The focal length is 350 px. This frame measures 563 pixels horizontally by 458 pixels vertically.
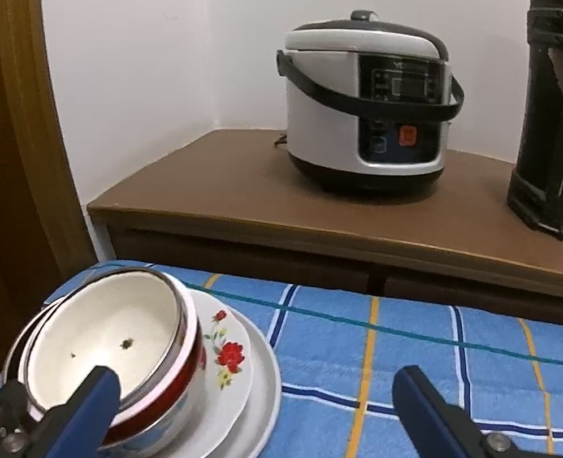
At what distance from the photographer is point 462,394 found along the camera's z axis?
0.211 m

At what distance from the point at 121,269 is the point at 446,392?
0.804 feet

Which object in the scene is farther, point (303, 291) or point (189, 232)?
point (189, 232)

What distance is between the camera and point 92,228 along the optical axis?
0.427 meters

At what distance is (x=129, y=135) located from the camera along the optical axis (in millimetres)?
480

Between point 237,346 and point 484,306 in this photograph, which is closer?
point 237,346

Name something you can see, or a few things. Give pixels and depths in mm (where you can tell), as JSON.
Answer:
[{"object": "rice cooker", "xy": [369, 104], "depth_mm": 327}, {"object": "dark flask", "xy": [558, 112]}, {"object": "brown cabinet", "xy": [242, 208], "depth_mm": 381}]

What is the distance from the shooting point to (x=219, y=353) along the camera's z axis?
22.4cm

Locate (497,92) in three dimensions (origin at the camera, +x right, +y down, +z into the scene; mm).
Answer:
(419, -276, 541)

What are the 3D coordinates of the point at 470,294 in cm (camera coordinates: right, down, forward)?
(19.5, 6.1, 31.4)

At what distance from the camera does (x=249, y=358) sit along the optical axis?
8.12 inches

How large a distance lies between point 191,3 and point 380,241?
1.883ft

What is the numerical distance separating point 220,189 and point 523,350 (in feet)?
1.262

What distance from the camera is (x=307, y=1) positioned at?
1.866 feet

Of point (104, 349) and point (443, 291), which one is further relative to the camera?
point (443, 291)

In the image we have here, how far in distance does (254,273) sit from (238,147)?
0.298 meters

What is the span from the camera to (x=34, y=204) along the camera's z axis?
32.6cm

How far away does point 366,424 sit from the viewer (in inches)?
7.84
